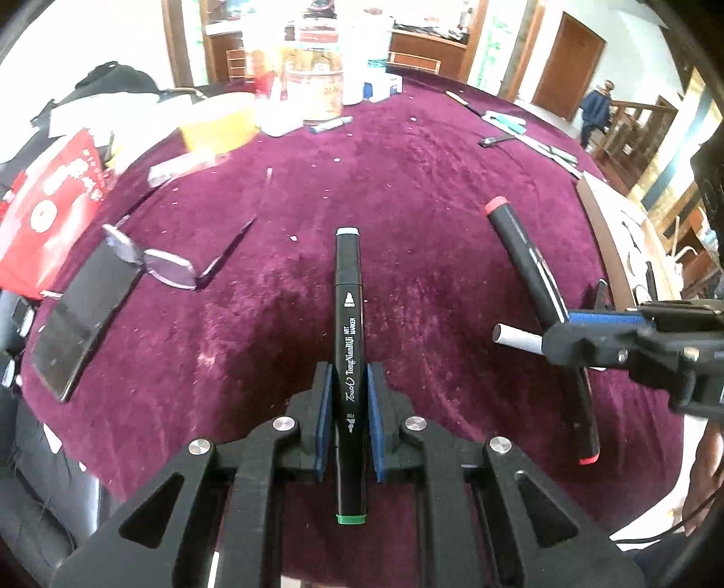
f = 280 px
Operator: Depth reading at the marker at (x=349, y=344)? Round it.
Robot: 12 centimetres
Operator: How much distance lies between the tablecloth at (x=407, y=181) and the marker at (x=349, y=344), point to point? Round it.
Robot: 23 centimetres
